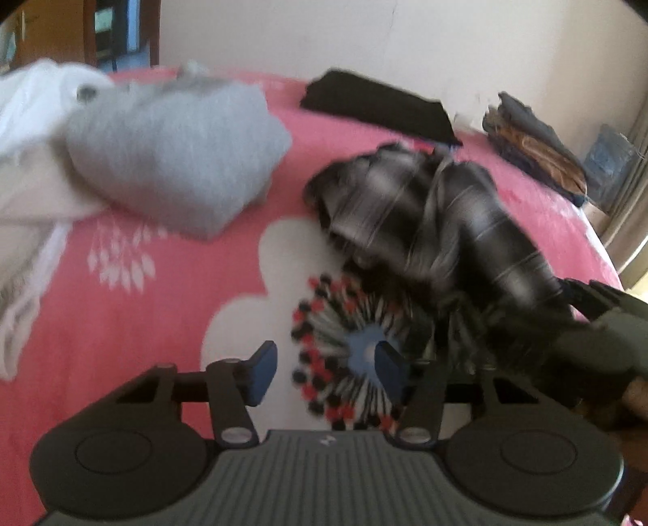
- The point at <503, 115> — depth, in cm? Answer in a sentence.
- From where the picture was taken, the point at <503, 115> is about 46.7cm away.
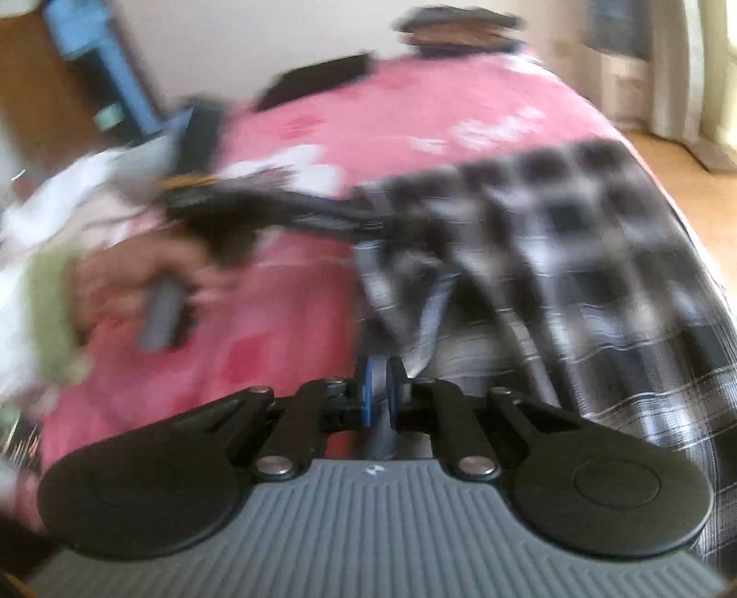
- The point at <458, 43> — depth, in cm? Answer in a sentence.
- From where the picture was taken, the point at <458, 43> is about 59.7cm away.
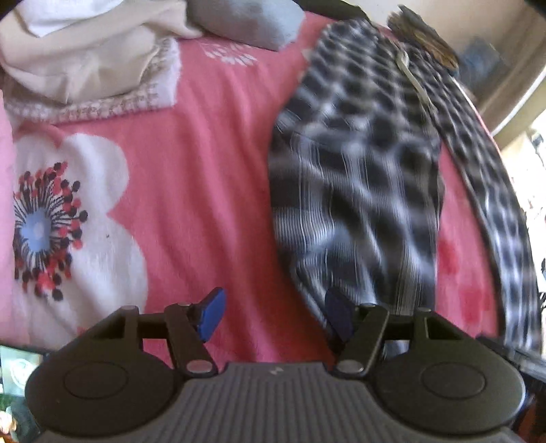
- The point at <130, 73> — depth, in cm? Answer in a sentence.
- From where the picture was taken, the point at <130, 73> is about 20.7cm away.
